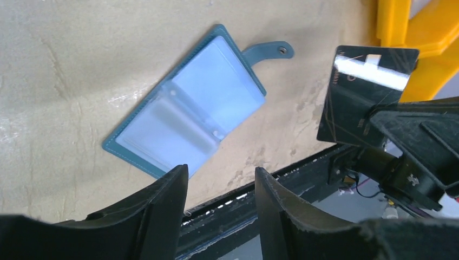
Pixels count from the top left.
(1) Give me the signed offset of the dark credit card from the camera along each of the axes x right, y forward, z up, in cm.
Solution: (10.3, 17.2, 4.6)
